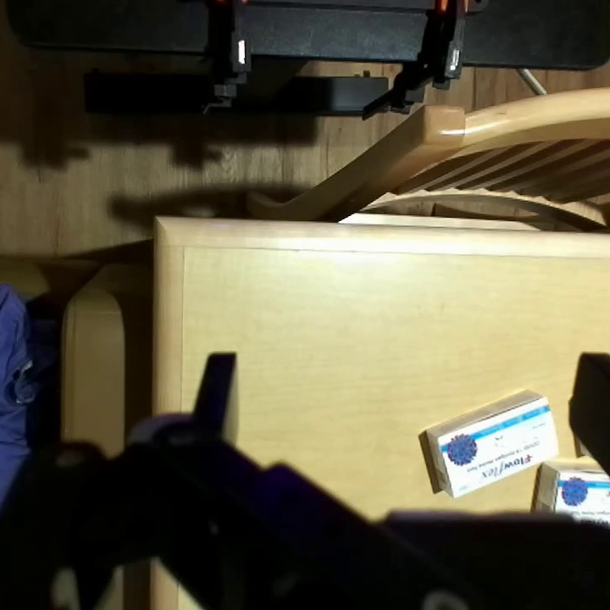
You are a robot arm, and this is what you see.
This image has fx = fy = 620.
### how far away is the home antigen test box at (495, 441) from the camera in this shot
I'd say 60.2 centimeters.

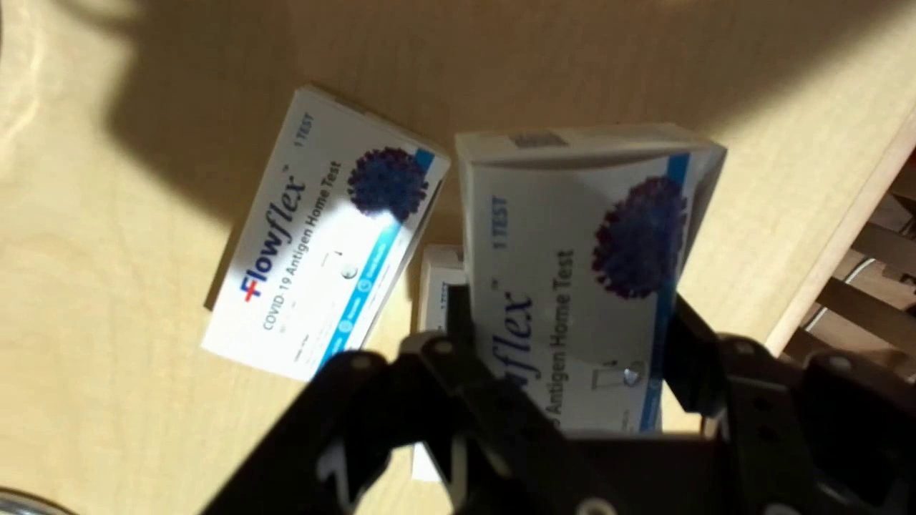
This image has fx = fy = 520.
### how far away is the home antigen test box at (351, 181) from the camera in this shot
I'd say 21.0 centimeters.

